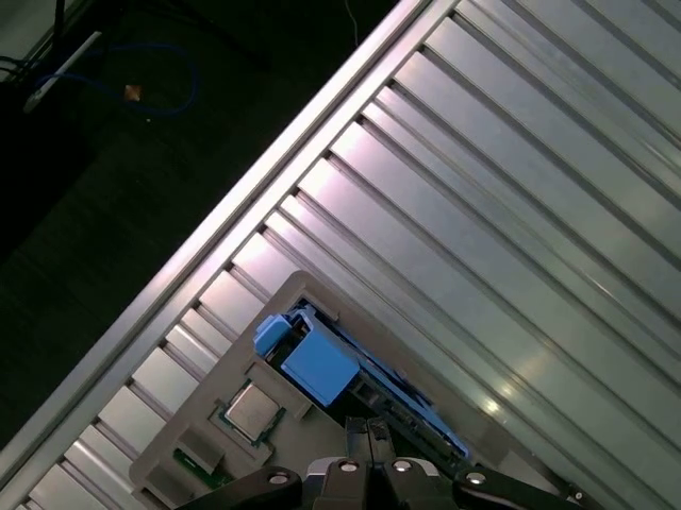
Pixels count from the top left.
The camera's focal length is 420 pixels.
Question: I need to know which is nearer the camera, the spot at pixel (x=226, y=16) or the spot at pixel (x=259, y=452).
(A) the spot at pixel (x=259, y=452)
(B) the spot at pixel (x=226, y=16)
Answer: A

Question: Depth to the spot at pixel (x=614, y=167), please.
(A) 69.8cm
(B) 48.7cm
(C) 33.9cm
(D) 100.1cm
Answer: C

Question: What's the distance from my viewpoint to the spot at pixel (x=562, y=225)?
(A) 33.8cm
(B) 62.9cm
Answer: A

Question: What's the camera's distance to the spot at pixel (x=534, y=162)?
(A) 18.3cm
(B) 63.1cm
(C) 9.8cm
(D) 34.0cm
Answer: D

